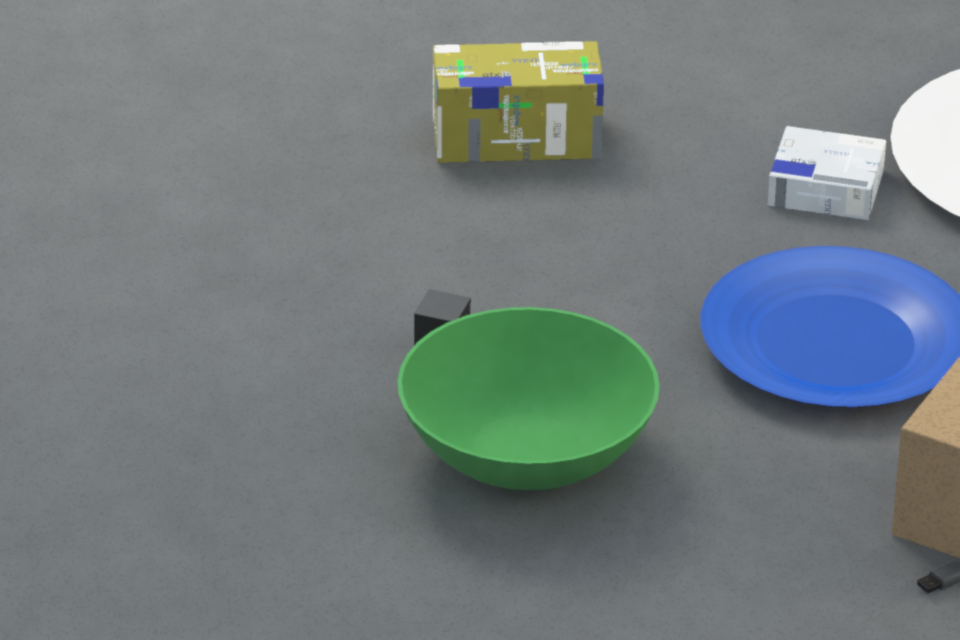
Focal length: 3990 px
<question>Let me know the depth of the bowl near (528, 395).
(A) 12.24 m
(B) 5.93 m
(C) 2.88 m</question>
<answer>(C) 2.88 m</answer>
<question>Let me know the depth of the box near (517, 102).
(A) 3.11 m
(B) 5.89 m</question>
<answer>(A) 3.11 m</answer>
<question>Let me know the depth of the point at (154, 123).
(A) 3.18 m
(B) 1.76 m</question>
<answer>(A) 3.18 m</answer>
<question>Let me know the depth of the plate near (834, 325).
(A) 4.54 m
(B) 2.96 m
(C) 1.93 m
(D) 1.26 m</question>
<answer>(B) 2.96 m</answer>
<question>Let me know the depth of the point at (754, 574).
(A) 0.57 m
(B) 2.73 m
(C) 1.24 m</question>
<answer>(B) 2.73 m</answer>
